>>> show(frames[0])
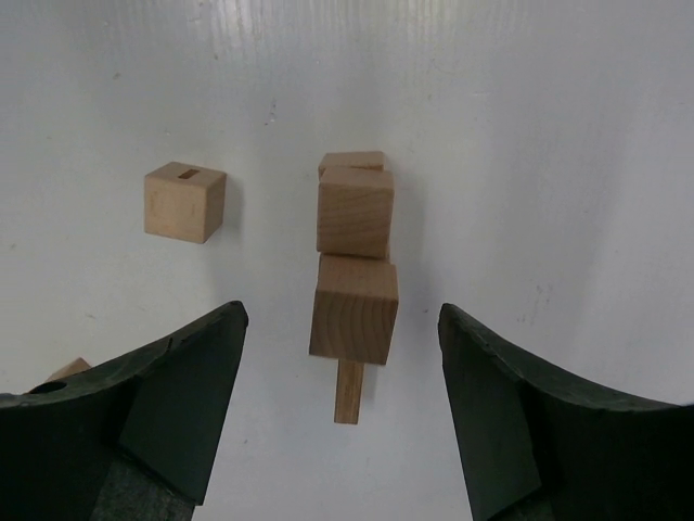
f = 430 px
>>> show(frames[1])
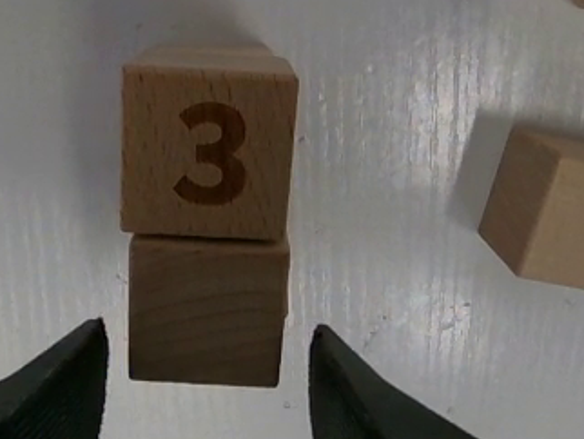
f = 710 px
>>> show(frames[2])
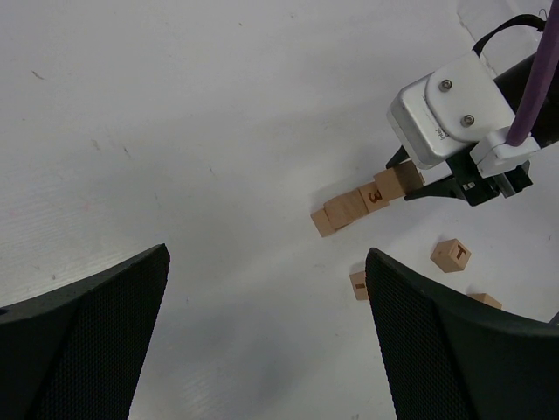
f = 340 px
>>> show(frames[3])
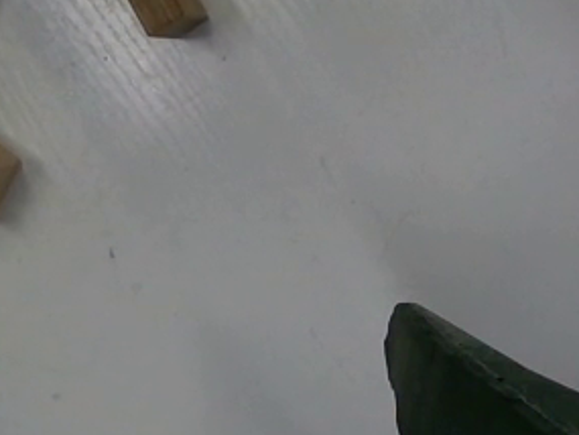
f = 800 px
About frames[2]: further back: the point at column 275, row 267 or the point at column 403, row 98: the point at column 275, row 267
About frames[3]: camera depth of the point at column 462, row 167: 276mm
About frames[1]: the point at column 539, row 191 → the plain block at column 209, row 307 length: 81mm
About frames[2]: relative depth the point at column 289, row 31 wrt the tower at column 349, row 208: 112mm
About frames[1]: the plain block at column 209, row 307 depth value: 133mm
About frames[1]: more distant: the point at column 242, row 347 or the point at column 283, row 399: the point at column 283, row 399
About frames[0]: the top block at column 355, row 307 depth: 153mm
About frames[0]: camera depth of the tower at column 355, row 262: 174mm
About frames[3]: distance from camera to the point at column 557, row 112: 268mm
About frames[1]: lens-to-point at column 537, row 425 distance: 216mm
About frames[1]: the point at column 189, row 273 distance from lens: 130mm
